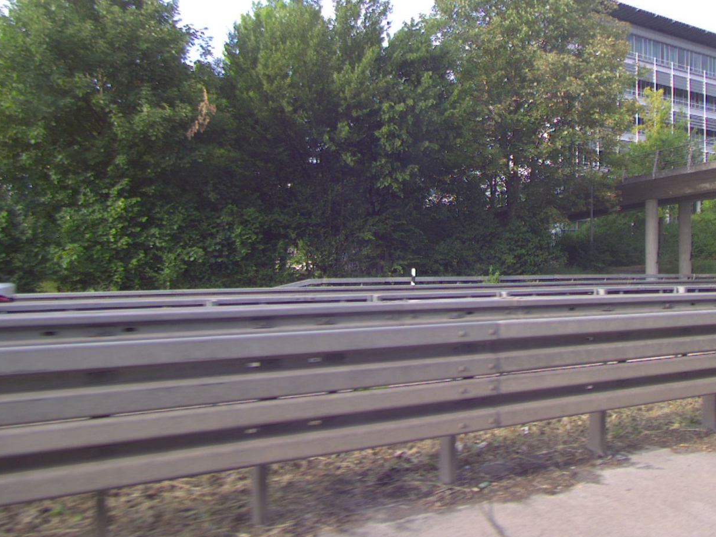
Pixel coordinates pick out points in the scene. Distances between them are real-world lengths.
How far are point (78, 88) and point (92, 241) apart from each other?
444cm

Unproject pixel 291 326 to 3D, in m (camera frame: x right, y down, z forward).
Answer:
(-0.35, 0.30, 3.14)

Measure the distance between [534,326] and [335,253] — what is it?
17.7 m

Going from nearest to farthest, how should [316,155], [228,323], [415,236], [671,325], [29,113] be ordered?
[228,323]
[671,325]
[29,113]
[316,155]
[415,236]

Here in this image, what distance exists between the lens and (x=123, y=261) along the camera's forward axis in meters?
18.2

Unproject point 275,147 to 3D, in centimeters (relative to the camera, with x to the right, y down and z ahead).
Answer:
(-261, -372, 1848)

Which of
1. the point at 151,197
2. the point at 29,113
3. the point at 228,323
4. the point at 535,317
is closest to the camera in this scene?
the point at 228,323

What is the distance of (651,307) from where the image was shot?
4.37m

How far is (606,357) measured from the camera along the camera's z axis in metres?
3.96

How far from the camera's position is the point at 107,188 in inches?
692

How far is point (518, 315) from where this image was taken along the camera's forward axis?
3.80 m

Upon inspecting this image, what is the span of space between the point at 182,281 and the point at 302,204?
15.5ft

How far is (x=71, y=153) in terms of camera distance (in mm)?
16949

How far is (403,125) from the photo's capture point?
18648mm

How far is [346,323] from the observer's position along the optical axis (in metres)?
3.30

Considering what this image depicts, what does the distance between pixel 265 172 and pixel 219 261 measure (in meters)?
3.29

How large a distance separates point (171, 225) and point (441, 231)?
11.2 metres

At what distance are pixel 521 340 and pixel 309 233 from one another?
17.2 meters

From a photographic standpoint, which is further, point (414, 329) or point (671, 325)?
point (671, 325)

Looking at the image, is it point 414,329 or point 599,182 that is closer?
point 414,329

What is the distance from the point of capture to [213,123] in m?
17.5

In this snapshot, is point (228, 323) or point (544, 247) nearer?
point (228, 323)

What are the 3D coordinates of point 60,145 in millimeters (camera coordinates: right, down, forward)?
(-9321, -3726, 18490)
